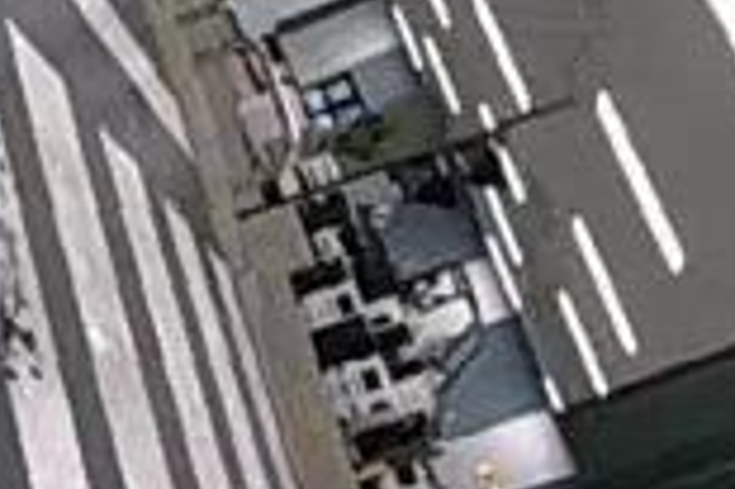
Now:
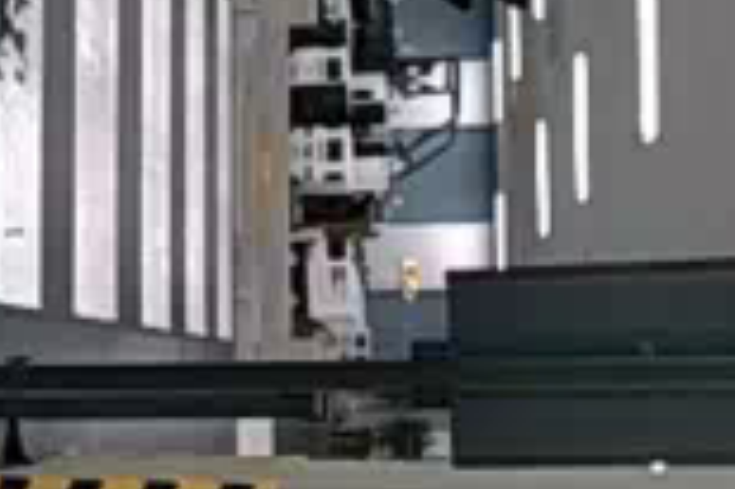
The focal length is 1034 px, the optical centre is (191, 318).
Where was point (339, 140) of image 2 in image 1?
[372, 369]
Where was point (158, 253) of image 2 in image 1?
out of view
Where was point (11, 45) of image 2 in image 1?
[20, 344]
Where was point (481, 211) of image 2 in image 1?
[534, 400]
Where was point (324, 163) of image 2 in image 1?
[366, 396]
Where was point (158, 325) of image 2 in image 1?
out of view
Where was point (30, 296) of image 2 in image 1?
out of view
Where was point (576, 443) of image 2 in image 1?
out of view
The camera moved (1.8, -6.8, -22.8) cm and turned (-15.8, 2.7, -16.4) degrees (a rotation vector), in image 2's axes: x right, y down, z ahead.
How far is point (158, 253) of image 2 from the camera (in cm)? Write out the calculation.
Same point in image 1: out of view, so can't triangulate
Depth ≈ 477.7 cm
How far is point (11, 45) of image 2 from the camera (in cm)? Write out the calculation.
Same point in image 1: (20, 344)
Lens distortion: small
With the camera's turn undone = (20, 344) rotated by (15.8, -2.7, 16.4) degrees = (4, -4)
Shift in y = -4 - 45 = -49 px
Pixels from centre = -4 - 318 = -322 px
Depth = (focal length · move down - pixels from centre · move ahead) / shift = (1034 · (-6.8) - (-322) · (-22.8)) / (-49) = (-7031.2 - 7341.6) / (-49) = -14372.8 / (-49) = 293.3 cm
